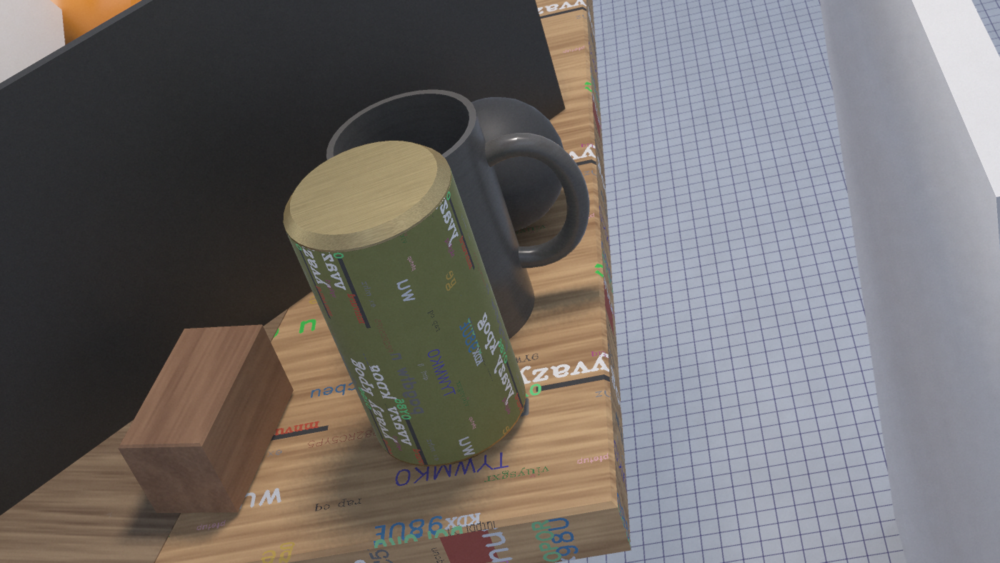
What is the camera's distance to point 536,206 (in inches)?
27.01

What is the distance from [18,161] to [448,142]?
181 mm

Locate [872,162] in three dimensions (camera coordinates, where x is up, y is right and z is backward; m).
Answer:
(0.069, 0.217, -0.856)

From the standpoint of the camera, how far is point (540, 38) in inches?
29.90

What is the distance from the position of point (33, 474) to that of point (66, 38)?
0.21 metres

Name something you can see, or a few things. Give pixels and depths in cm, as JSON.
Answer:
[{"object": "can", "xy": [407, 301], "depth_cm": 54.4}]

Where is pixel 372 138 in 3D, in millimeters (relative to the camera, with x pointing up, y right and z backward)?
(63, -56, -646)

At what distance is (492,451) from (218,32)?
0.712 feet

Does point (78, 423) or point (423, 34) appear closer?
point (78, 423)

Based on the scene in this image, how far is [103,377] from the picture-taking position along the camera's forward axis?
0.66 metres

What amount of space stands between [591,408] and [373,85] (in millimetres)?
200

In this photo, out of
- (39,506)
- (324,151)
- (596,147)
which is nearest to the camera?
(39,506)

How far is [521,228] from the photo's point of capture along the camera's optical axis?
0.70m

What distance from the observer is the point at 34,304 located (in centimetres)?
62.6

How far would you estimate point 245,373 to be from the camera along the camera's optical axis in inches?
24.50

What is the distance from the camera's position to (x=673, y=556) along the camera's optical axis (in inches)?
53.64

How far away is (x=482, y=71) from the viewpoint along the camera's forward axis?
29.21 inches

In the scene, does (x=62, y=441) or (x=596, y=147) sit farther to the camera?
(x=596, y=147)
